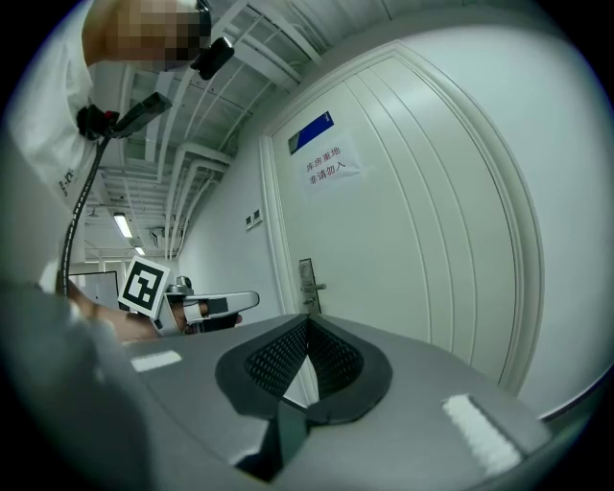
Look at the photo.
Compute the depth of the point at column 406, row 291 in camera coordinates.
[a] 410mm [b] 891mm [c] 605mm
a
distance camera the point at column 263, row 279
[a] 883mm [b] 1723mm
a
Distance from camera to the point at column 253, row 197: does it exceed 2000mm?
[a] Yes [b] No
b
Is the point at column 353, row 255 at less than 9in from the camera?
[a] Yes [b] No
b
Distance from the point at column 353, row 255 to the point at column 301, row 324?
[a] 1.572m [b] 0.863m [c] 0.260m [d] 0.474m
d
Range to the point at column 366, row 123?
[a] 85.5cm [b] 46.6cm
b
